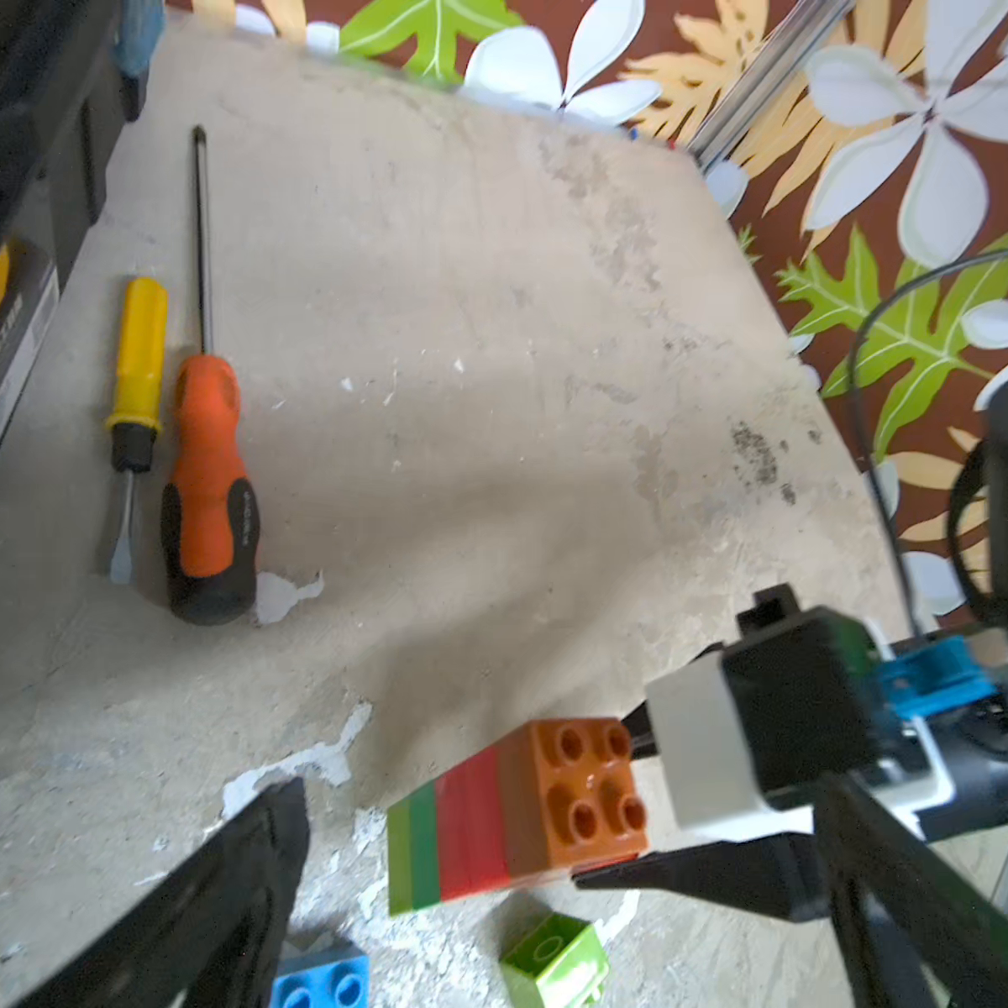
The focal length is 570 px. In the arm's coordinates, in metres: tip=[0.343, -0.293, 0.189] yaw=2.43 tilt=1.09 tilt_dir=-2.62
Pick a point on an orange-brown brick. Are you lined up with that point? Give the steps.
Orange-brown brick: pixel (570, 806)
Spot straight below the gripper: (331, 831)
Offset right in the image ≈ 0.025 m
Offset up in the image ≈ 0.003 m
Image right, in the arm's axes = (cos(yaw), sin(yaw)) = (cos(2.43), sin(2.43)) = (-0.757, 0.653)
Image up, in the arm's axes = (-sin(yaw), cos(yaw)) = (-0.653, -0.757)
Move = offset right × image right + offset up × image up = 0.025 × (-0.757, 0.653) + 0.003 × (-0.653, -0.757) = (-0.021, 0.014) m
New position = tip + move = (0.343, -0.293) + (-0.021, 0.014) = (0.322, -0.279) m
Length of the move = √((-0.021)² + 0.014²) = 0.025 m
Lined up (within 0.02 m)? 0.025 ≥ 0.02, so no
